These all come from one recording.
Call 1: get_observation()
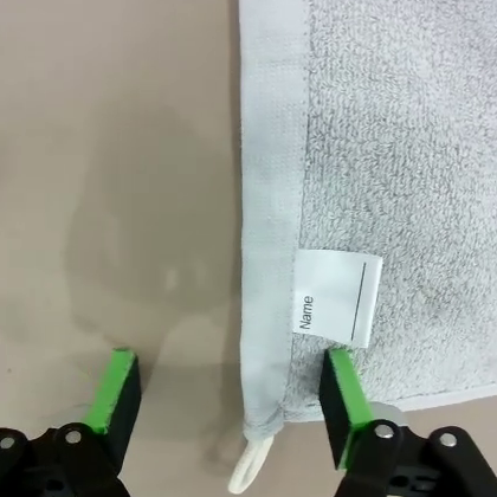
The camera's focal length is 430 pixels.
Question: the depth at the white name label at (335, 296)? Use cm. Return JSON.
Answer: {"answer_cm": 13.6}

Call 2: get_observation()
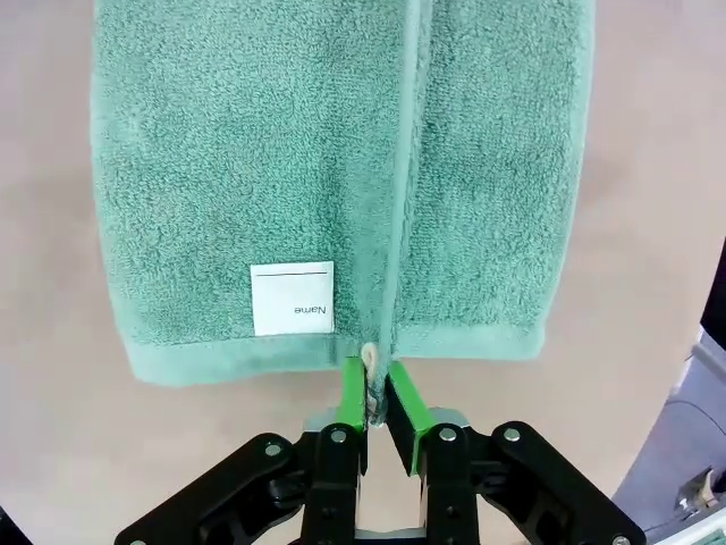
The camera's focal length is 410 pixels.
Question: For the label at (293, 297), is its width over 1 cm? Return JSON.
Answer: {"answer": true}

